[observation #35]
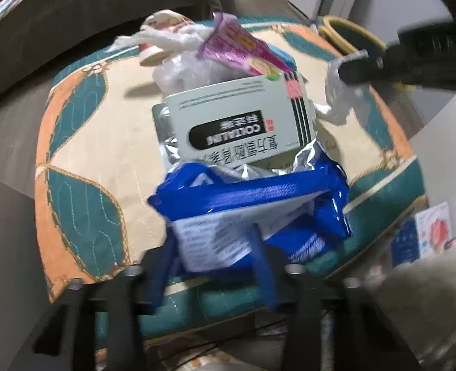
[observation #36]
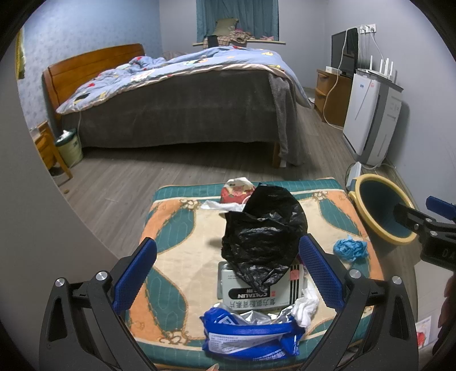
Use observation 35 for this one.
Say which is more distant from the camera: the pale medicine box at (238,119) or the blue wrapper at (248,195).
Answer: pale medicine box
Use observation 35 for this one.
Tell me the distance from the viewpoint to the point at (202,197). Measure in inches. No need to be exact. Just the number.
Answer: 4
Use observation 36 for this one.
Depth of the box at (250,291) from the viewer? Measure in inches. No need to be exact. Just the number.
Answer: 9
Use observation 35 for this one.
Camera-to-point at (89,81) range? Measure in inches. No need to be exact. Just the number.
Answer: 8
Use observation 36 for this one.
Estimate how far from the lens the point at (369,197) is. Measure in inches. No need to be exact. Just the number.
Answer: 18
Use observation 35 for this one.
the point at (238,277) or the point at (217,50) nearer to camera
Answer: point at (238,277)
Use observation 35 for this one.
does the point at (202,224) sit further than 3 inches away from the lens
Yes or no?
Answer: Yes.
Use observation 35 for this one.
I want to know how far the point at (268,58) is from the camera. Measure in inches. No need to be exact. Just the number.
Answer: 7
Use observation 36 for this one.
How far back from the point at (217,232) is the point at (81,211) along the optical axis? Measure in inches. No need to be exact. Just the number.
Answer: 14
